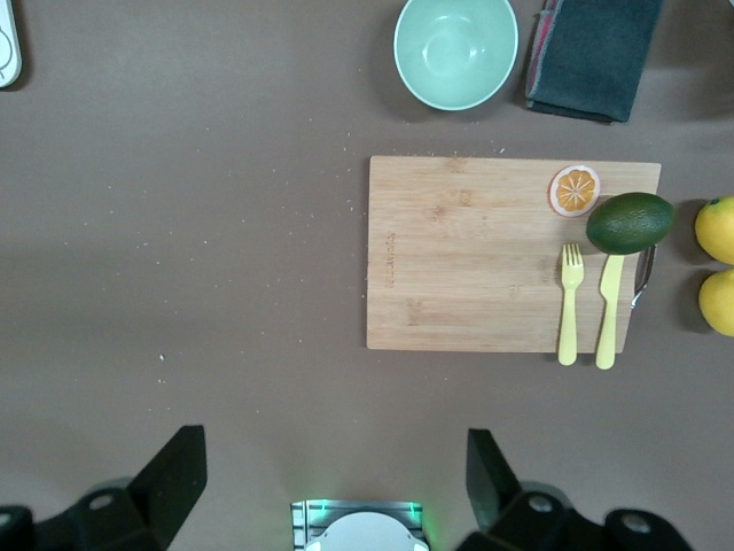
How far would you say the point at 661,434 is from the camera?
61.5 cm

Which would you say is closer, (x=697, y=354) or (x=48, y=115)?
(x=48, y=115)

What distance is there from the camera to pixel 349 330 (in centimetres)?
57.3

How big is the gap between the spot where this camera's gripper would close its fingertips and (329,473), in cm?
53.0

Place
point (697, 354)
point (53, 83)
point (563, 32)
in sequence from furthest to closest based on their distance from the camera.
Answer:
point (697, 354) > point (53, 83) > point (563, 32)

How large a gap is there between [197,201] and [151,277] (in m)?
0.117

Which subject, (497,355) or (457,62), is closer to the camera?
(457,62)

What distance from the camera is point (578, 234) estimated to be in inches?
20.29

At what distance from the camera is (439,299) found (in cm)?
54.3

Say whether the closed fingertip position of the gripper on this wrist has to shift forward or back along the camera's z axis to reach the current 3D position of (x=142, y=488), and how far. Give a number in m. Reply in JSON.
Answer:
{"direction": "back", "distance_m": 0.050}

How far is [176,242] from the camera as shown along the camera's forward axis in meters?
0.542

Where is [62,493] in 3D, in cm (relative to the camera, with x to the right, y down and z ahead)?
(-46.0, 32.2, 65.7)

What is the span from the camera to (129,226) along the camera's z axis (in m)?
0.537

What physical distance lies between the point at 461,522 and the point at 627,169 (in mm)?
542

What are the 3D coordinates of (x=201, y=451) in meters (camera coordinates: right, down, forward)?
(-0.056, 0.057, 0.146)

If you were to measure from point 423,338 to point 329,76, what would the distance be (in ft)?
1.068

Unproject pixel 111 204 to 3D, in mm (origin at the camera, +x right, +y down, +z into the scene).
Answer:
(-310, -87, 529)

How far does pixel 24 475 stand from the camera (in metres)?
0.649

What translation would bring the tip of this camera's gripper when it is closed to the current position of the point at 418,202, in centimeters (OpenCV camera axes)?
(6.6, -14.5, 34.5)

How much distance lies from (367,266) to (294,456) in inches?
12.03

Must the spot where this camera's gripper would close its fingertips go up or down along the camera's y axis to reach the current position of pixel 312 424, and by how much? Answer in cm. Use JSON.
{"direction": "down", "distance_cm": 14.4}

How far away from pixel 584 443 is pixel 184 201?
623 mm

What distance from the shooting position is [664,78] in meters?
0.480

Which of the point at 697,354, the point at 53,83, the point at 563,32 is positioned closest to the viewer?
the point at 563,32

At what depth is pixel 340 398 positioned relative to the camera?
0.604 metres

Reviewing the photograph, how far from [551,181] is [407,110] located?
0.180m
